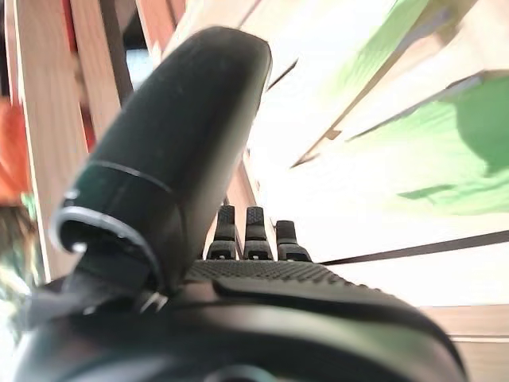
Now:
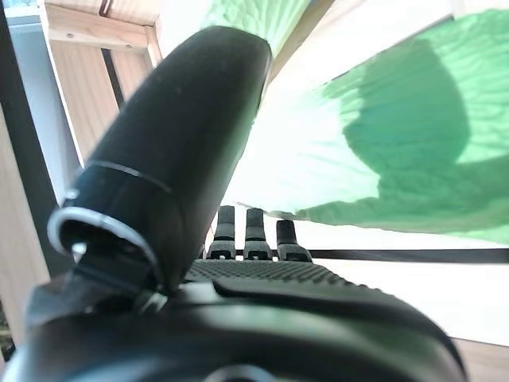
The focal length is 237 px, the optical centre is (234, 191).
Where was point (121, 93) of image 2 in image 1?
hidden
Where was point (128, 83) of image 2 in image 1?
hidden
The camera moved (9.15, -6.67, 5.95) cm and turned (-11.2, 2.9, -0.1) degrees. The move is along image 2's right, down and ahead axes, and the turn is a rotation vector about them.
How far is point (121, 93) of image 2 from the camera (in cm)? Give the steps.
In image 1: hidden, so can't triangulate
Estimated depth ≈ 32.3 cm
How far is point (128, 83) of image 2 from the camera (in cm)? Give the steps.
In image 1: hidden, so can't triangulate
Estimated depth ≈ 32.8 cm
